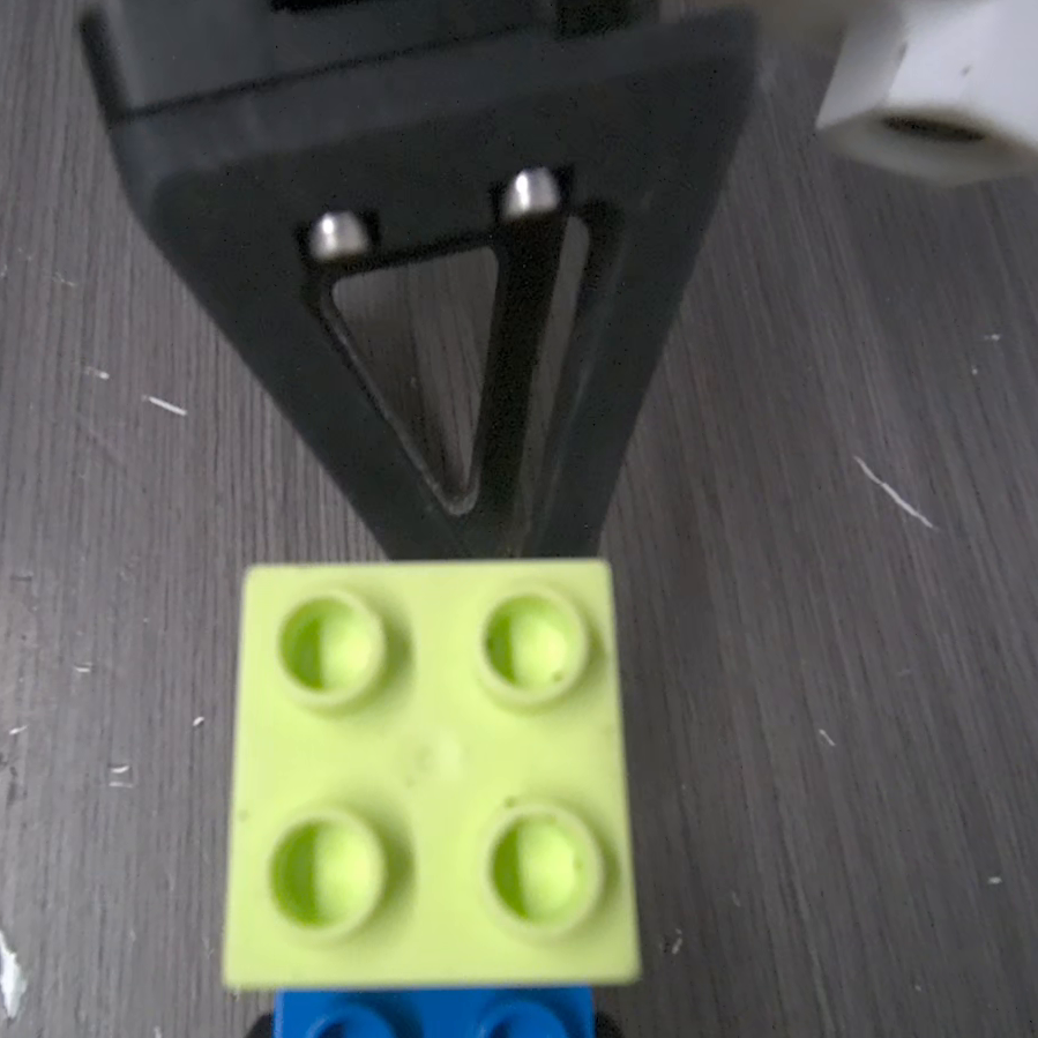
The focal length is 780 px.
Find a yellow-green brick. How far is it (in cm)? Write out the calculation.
Position in the image: (430, 857)
Endpoints: (235, 777), (624, 771)
Size in the image = sqrt((624 - 235)^2 + (777 - 771)^2) = 389 px
True size ≈ 3.5 cm
Distance = focal length * true size / size in the image = 780 * 3.5 / 389 = 7.0 cm
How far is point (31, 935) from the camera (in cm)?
14.6
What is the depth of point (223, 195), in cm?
8.3
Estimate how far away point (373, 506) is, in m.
0.111
